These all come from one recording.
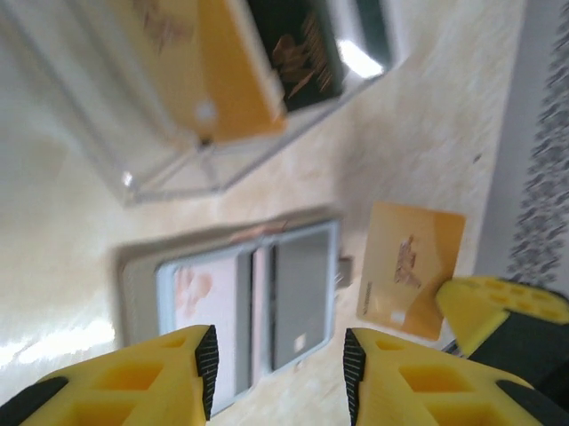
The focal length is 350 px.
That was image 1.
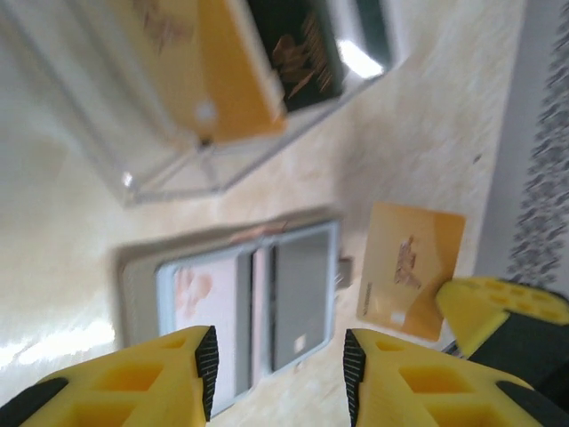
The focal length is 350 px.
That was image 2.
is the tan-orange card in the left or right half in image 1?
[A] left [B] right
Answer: B
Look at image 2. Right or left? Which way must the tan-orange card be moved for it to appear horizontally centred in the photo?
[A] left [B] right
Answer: A
